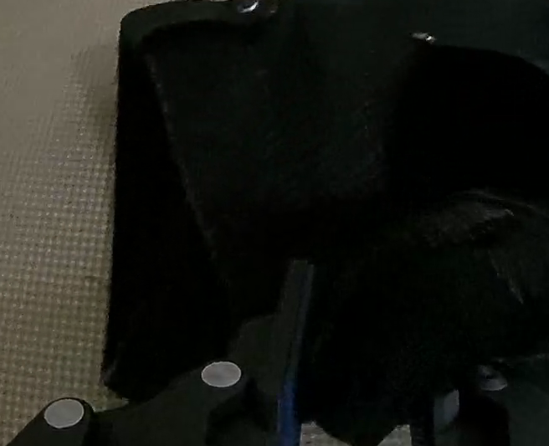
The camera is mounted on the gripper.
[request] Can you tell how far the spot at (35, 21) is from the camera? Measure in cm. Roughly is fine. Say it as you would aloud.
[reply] twenty-two centimetres
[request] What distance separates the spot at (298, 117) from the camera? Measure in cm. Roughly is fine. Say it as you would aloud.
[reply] nineteen centimetres
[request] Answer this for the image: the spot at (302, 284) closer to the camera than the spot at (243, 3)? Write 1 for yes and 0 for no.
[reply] 1
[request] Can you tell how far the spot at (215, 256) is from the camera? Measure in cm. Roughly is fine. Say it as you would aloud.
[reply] sixteen centimetres
